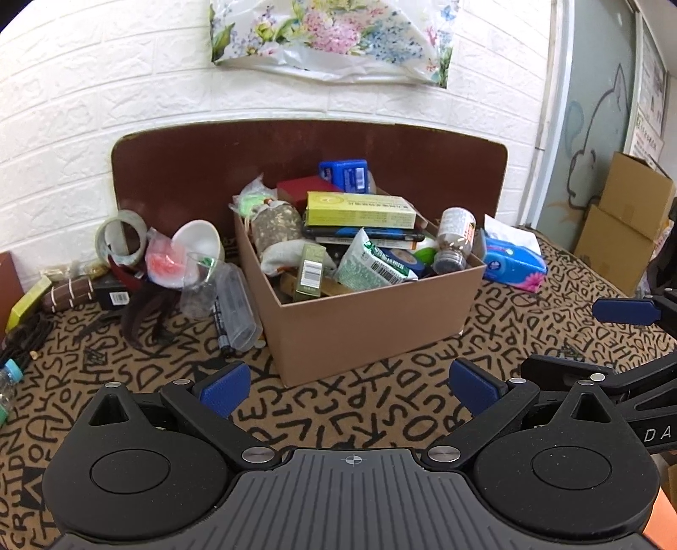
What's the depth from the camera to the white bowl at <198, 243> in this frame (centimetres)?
48.7 cm

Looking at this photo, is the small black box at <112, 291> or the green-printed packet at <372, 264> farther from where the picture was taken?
the small black box

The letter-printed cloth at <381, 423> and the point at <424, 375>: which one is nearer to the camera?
the letter-printed cloth at <381, 423>

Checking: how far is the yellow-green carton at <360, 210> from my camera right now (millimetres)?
334 mm

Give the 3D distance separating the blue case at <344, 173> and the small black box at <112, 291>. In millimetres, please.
393 mm

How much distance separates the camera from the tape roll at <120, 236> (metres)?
0.439 m

